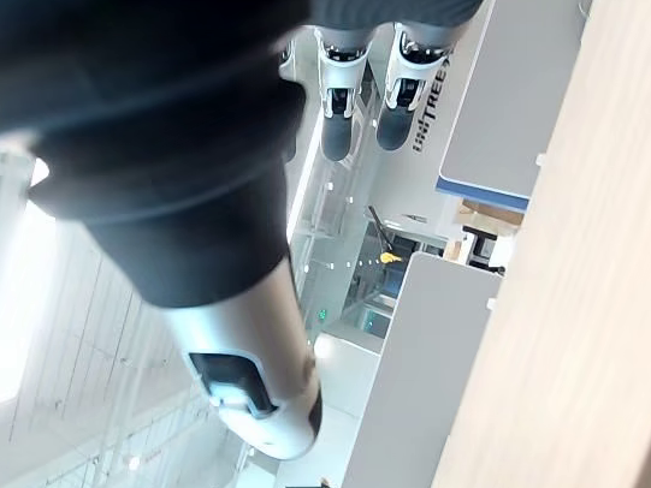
The point at [108, 177] is at a depth of 4.3 centimetres.
The point at [280, 393] and the point at [195, 55] sit about 8.9 centimetres from each other.
The camera sees the point at [271, 353] at a depth of 7.9 centimetres.
The distance between the lens and the point at [633, 458] is 16.6 centimetres.
